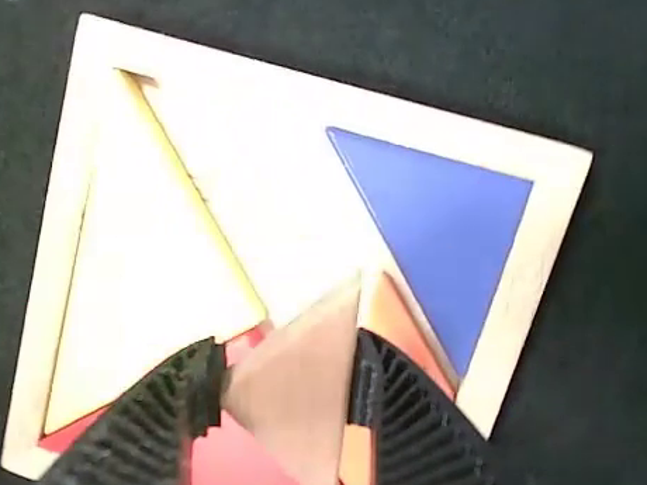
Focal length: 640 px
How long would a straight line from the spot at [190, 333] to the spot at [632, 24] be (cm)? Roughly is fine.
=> 13 cm
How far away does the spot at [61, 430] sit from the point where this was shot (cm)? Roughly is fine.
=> 18 cm
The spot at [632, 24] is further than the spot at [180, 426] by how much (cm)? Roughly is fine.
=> 5 cm
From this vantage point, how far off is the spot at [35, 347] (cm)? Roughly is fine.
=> 17 cm
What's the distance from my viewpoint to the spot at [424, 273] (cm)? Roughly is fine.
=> 16 cm
